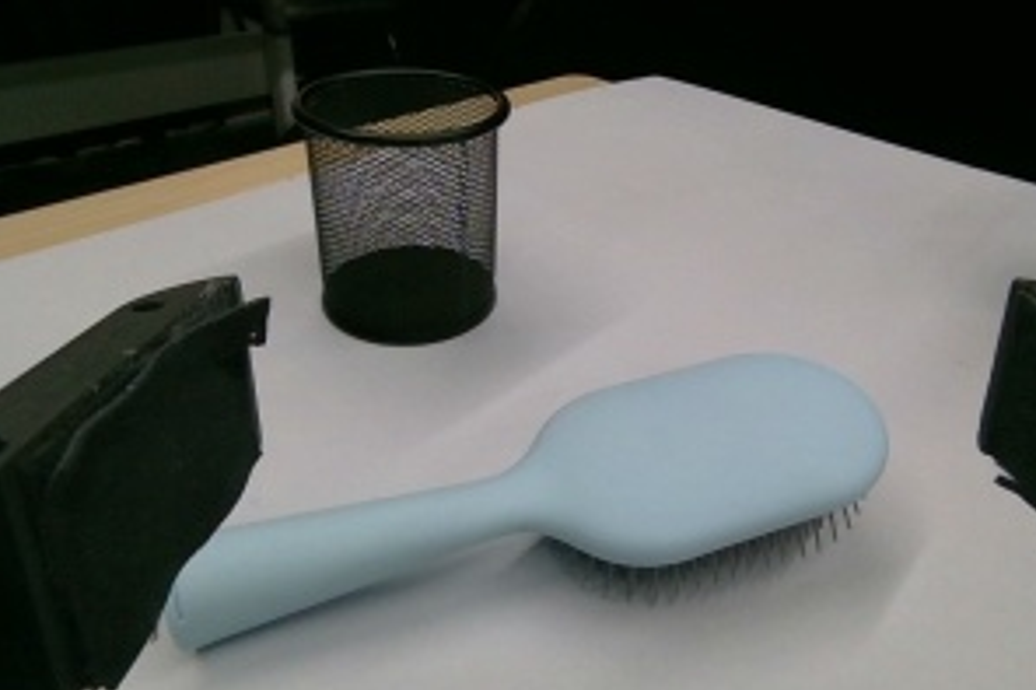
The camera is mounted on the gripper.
How wide does the hand have to open to take the cup at (397, 194)? Measure in mm.
About 74 millimetres.
How long is the cup at (397, 194) from one end to the other? Measure in mm.
Best guess, 129 millimetres.
Estimate, in the real 3D scene, the distance from the handle at (274, 565) to the cup at (397, 194). Measure in mm.
Roughly 150 millimetres in a straight line.
